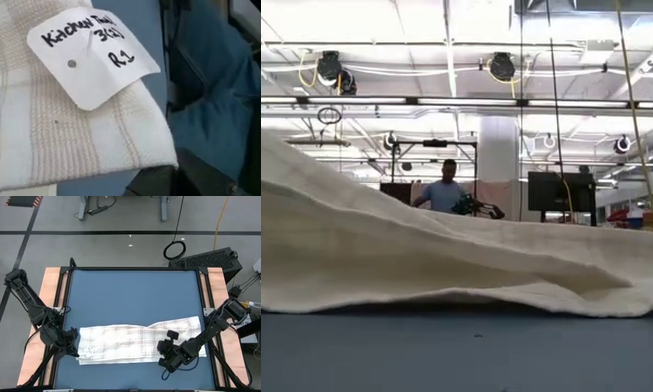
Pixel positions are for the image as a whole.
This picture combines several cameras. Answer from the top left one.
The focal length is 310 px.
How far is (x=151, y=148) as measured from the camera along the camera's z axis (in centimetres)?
9.9

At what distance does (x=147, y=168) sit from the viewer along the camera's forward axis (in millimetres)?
84

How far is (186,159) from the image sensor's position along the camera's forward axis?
0.089 m

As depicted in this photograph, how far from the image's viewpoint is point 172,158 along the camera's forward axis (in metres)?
0.091

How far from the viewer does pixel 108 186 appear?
26.9 cm
